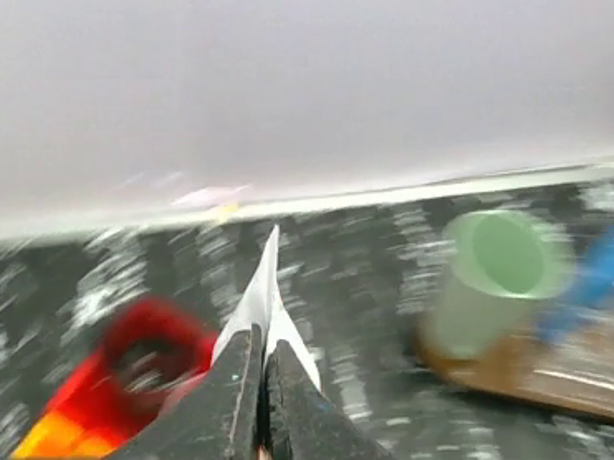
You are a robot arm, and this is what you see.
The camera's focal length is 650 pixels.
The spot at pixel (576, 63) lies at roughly 72.7 cm from the camera.
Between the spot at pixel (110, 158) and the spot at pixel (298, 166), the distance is 20.6 cm.
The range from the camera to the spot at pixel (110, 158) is 64.5 cm.
